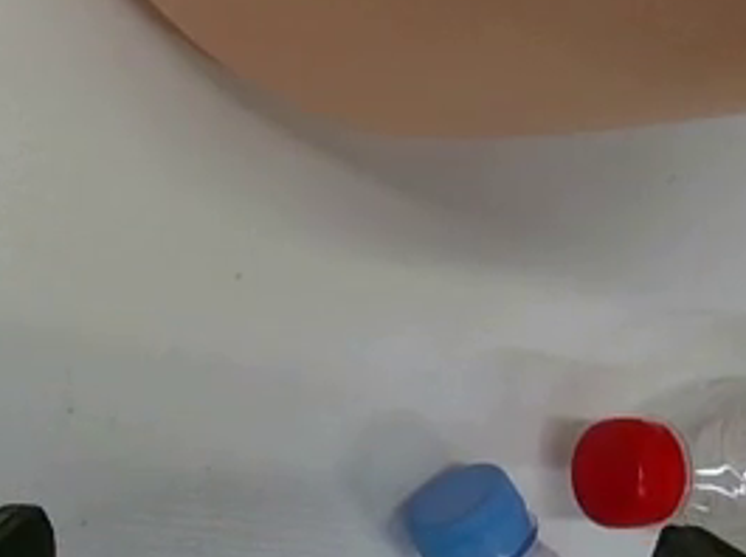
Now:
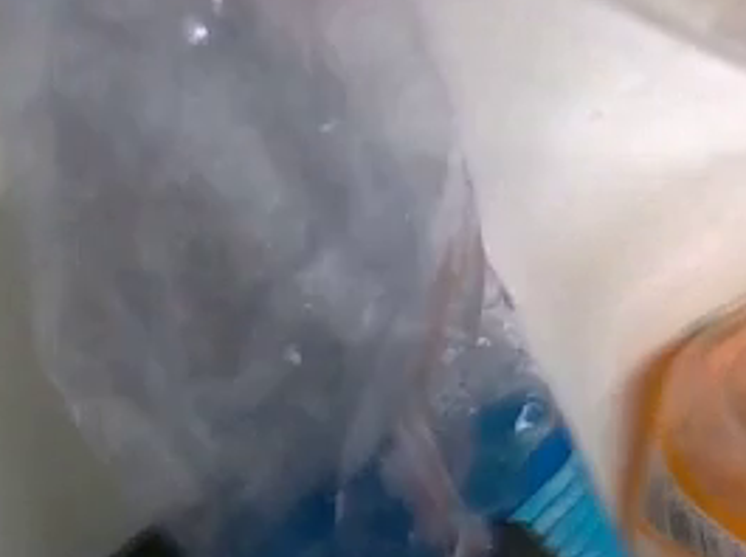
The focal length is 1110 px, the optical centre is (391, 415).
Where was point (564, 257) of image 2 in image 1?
out of view
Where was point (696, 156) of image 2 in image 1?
out of view
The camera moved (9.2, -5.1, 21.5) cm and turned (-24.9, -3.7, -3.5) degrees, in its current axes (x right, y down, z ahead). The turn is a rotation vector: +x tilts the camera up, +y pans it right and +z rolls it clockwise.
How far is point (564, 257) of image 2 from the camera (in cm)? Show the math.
In image 1: out of view, so can't triangulate
Depth ≈ 16.3 cm
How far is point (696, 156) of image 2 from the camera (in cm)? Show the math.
In image 1: out of view, so can't triangulate
Depth ≈ 16.5 cm
